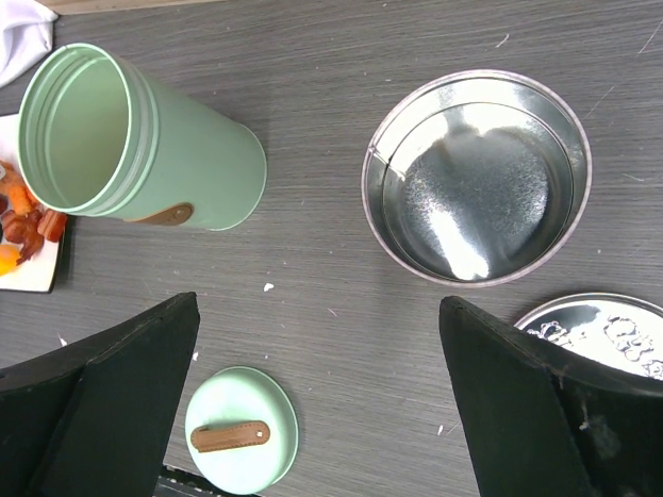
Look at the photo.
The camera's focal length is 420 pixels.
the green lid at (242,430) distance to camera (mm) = 348
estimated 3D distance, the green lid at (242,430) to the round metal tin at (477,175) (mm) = 280
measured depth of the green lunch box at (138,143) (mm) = 246
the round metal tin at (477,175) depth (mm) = 311
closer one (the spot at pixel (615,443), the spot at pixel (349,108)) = spot at pixel (615,443)
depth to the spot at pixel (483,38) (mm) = 319
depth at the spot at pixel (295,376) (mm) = 365
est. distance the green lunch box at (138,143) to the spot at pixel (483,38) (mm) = 260
